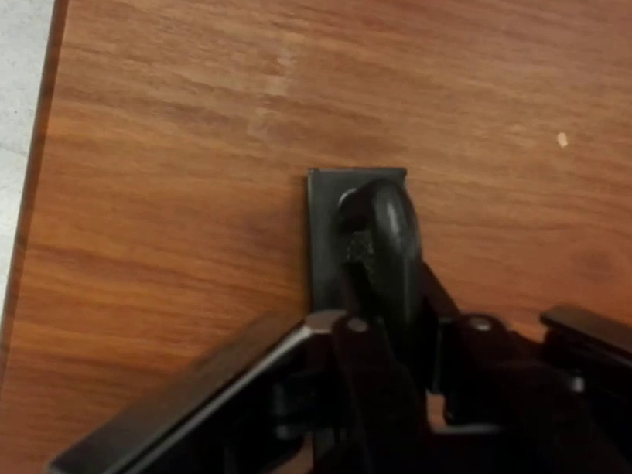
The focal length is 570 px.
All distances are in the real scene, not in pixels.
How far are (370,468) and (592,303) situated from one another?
0.595 feet

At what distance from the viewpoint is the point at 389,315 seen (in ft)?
0.465

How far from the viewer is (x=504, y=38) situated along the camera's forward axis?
0.218m

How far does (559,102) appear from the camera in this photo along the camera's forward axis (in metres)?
0.223

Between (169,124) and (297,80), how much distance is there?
4.7 centimetres

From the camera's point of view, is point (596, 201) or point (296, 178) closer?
point (296, 178)

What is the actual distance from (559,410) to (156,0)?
0.173m

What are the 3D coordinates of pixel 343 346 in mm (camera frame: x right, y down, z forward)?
(6, 23, 119)

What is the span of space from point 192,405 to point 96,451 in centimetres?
1.7

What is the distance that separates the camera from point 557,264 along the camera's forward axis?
225 mm

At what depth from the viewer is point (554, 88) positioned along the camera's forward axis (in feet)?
0.730

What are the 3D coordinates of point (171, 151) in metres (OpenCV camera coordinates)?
(-0.050, -0.030, 0.193)

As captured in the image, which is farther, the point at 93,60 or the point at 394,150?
the point at 394,150

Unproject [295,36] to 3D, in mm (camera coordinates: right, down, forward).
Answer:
(-7, -71, 201)

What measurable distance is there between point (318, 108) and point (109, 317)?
4.06 inches

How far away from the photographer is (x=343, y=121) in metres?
0.206

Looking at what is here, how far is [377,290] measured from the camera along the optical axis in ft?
0.483

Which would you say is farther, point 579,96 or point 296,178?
point 579,96

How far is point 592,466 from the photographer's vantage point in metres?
0.079

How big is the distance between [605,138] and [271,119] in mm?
132

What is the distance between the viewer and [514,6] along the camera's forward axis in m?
0.218
